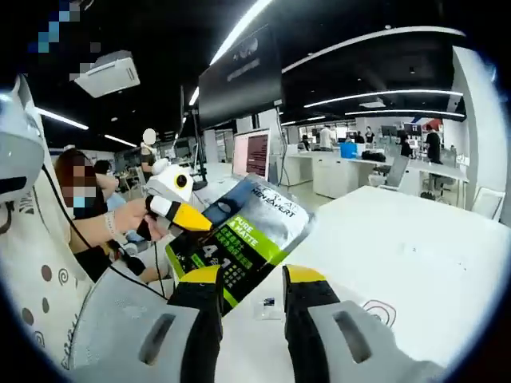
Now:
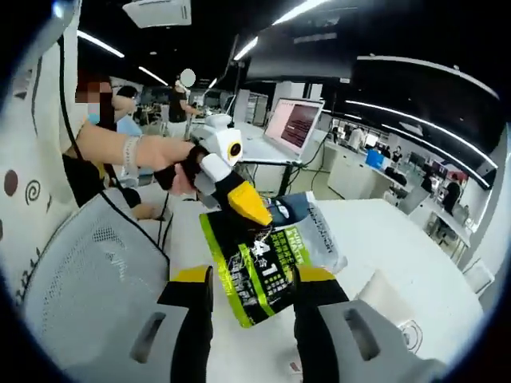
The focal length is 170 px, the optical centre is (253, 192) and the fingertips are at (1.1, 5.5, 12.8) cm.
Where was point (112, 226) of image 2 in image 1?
[126, 291]
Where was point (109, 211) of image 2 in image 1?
[121, 279]
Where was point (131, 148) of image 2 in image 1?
[111, 222]
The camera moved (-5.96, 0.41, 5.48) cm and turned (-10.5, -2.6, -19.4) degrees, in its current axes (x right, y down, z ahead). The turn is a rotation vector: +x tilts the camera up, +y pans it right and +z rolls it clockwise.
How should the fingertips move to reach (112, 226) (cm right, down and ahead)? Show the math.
Same point in image 1: (126, 291)
Lens distortion: too large to triangulate
Depth by eye ≈ 16.7 cm
Right of the camera ≈ -19.1 cm
Down from the camera ≈ 4.6 cm
From the fingertips = (right, down, depth) - fingertips = (-19.1, 4.6, 16.7) - (1.1, 5.5, 12.8) = (-20.2, -0.9, 3.9) cm
Would the fingertips close on that exact spot? no
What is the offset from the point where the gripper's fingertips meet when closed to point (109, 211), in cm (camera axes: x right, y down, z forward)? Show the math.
Same point in image 1: (121, 279)
Lens distortion: too large to triangulate
Depth by eye ≈ 16.8 cm
Right of the camera ≈ -19.5 cm
Down from the camera ≈ 2.6 cm
From the fingertips = (right, down, depth) - fingertips = (-19.5, 2.6, 16.8) - (1.1, 5.5, 12.8) = (-20.6, -2.9, 4.0) cm
Would the fingertips close on that exact spot? no
